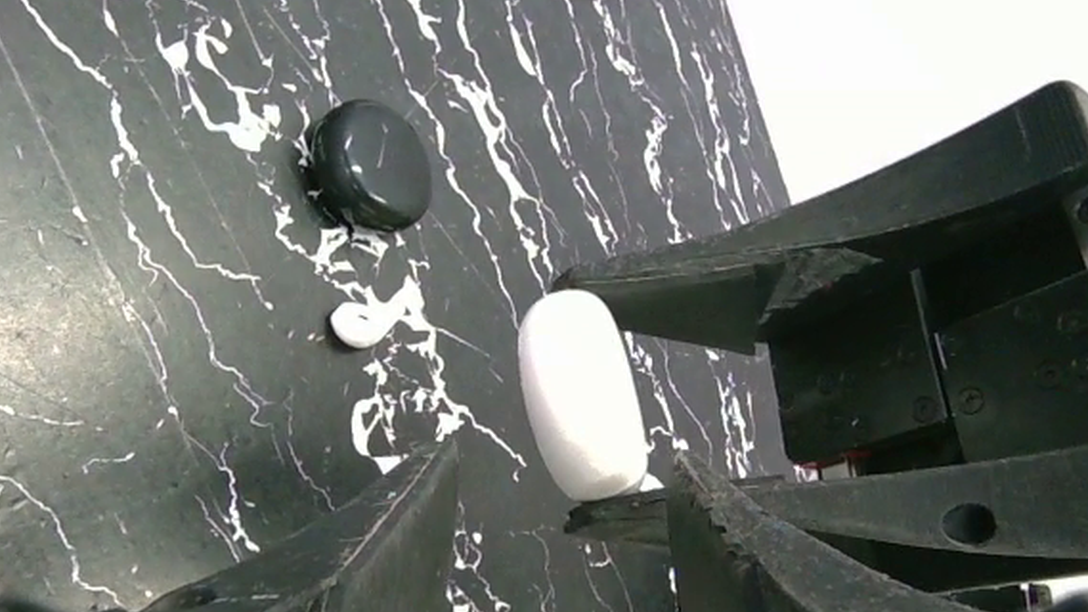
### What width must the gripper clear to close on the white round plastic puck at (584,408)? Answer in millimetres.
24 mm

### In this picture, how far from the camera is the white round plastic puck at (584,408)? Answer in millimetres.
149 mm

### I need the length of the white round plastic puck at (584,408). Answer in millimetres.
44 mm

